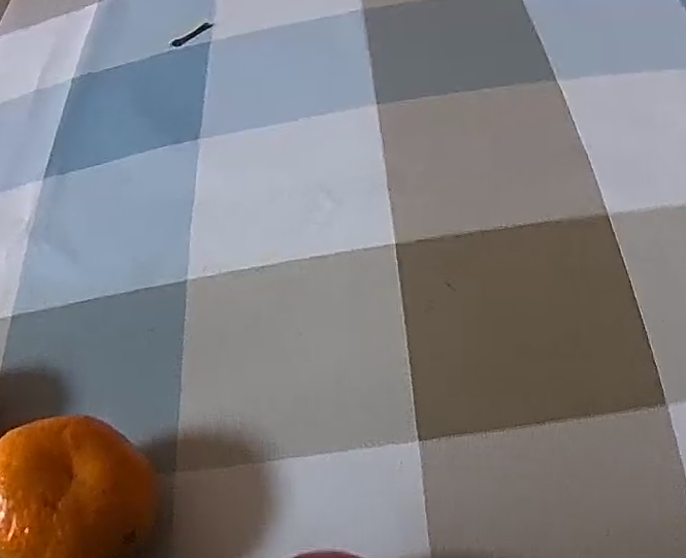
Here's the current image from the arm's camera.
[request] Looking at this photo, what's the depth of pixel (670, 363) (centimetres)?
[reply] 18.4
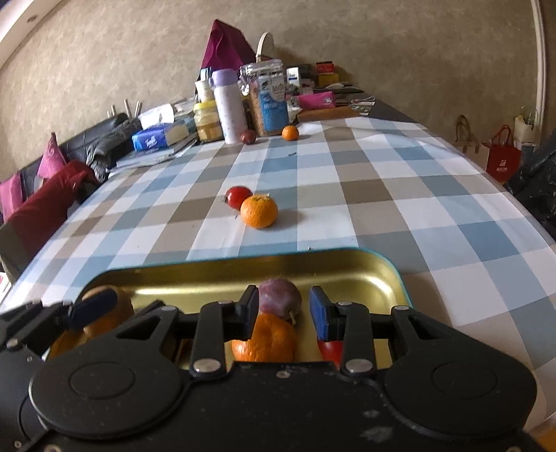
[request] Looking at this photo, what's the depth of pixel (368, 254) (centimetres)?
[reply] 19.9
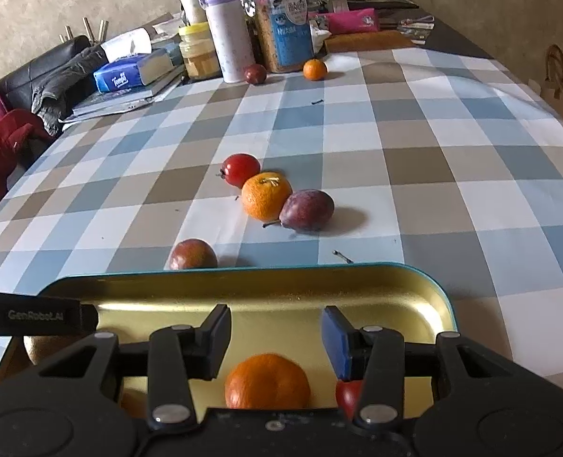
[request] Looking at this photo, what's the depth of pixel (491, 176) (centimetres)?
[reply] 29.1
